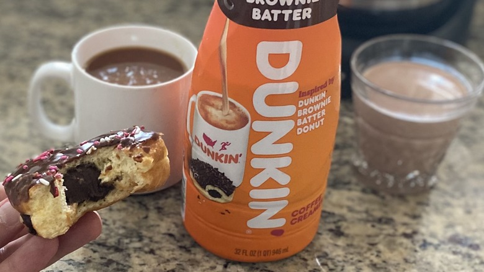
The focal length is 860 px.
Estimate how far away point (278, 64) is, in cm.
46.6
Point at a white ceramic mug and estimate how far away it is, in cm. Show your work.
Position in the image: (119, 98)
Opposite edges: (28, 92), (187, 90)
Span in the image = √((187 − 28)² + (92 − 90)²) = 159 px
Physical span ≈ 10.2 cm
Depth = focal length × physical span ÷ span in the image = 860 × 10.2 ÷ 159 = 55.2 cm
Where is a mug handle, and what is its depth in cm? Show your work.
Position in the image: (38, 106)
Opposite edges: (48, 63), (51, 138)
Span in the image = √((51 − 48)² + (138 − 63)²) = 75 px
Physical span ≈ 5.1 cm
Depth = focal length × physical span ÷ span in the image = 860 × 5.1 ÷ 75 = 58.5 cm
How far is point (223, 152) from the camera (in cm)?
48.7
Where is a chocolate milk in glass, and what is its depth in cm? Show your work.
Position in the image: (405, 125)
Opposite edges: (385, 190), (426, 61)
Span in the image = √((426 − 385)² + (190 − 61)²) = 135 px
Physical span ≈ 9.5 cm
Depth = focal length × physical span ÷ span in the image = 860 × 9.5 ÷ 135 = 60.5 cm
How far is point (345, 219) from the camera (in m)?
0.578
